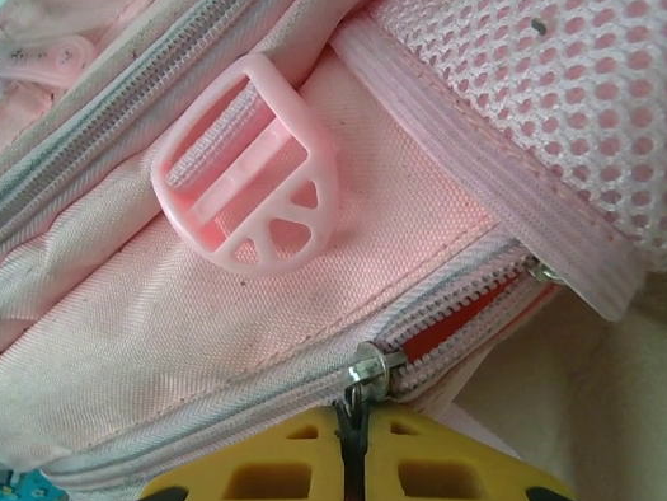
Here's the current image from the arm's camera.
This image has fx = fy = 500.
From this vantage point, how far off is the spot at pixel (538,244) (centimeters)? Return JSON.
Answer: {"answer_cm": 7.0}
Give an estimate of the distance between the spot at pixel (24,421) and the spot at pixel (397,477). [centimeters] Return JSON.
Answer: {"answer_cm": 11.0}
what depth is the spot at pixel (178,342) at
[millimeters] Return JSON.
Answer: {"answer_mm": 112}
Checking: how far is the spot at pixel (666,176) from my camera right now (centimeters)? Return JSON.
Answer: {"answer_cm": 6.4}
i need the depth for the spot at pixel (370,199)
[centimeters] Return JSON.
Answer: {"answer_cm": 9.1}
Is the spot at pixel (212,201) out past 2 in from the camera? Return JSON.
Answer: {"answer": true}
